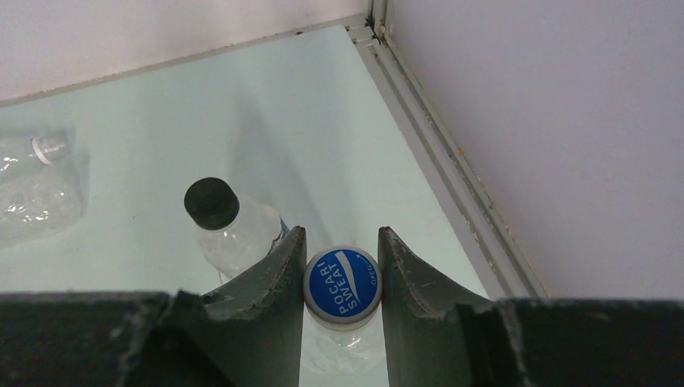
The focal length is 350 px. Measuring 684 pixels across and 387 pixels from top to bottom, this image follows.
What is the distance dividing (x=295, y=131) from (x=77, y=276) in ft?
0.903

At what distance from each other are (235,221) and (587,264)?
0.310m

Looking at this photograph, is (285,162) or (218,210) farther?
(285,162)

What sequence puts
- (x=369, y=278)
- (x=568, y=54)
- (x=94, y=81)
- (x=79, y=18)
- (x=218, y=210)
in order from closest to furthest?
(x=369, y=278) → (x=218, y=210) → (x=568, y=54) → (x=79, y=18) → (x=94, y=81)

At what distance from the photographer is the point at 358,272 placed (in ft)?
0.412

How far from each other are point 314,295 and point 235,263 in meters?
0.149

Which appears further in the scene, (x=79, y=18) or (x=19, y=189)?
(x=79, y=18)

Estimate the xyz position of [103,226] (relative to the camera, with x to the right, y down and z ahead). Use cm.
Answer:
(-25.9, 3.5, 36.9)

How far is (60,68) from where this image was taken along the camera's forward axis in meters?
0.453

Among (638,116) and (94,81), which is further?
(94,81)

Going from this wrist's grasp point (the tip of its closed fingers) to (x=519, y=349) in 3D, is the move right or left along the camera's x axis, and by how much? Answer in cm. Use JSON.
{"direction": "right", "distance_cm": 1.8}

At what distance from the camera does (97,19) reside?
41.8 centimetres

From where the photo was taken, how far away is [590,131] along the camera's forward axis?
0.271 metres

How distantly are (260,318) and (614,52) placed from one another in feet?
0.946

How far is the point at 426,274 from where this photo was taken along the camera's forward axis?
94 mm

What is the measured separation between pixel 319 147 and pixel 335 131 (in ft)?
0.097

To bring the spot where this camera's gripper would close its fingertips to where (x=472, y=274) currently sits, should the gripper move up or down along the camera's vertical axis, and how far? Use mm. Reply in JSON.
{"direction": "down", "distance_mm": 63}

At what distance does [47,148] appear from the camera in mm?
383

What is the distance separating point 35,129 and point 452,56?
52.0 cm

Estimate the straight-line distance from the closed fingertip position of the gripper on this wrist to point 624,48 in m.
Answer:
0.233

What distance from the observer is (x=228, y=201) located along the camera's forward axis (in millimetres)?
215

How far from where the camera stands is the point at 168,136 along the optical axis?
0.423 m

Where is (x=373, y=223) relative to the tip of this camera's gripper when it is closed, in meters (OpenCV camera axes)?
(0.031, 0.014, 0.224)

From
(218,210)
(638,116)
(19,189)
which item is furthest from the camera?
(19,189)

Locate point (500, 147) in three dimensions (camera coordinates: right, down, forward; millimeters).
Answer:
(172, -51, 382)

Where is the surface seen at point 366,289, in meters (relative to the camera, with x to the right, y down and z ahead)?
(0.008, 0.034, 0.123)

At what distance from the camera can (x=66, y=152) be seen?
0.399 meters
